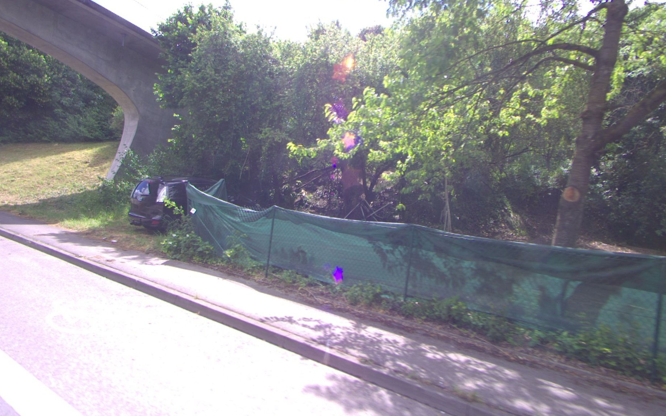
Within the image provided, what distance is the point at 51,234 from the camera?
361 inches

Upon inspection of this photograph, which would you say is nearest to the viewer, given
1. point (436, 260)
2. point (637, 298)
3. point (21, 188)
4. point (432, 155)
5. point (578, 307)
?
point (637, 298)

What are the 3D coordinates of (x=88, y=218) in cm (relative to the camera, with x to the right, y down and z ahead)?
(-813, 32, 1180)

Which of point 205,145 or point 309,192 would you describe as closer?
point 205,145

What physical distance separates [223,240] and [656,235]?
17.3 m

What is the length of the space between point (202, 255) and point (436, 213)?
38.3 feet

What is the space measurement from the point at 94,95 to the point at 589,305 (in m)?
33.0

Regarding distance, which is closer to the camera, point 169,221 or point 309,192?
point 169,221

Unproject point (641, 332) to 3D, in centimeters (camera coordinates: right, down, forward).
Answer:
(343, 133, 399)

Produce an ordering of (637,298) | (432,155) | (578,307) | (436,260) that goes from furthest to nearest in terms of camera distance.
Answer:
1. (432,155)
2. (436,260)
3. (578,307)
4. (637,298)

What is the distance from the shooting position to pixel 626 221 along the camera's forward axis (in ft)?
49.9

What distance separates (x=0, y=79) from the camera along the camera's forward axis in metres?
23.5

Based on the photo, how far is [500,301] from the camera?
16.4ft

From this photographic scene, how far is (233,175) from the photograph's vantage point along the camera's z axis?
14.9 meters

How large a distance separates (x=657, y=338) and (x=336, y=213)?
500 inches

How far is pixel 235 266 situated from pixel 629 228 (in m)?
16.7

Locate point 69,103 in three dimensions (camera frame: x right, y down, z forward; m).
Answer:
(-19.54, -7.43, 26.43)

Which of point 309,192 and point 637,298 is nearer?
point 637,298

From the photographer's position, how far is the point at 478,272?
5.04 m

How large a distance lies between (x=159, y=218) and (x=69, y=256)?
9.85ft

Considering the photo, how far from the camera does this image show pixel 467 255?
16.6 feet

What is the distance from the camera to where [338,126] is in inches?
235

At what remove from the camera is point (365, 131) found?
519 cm
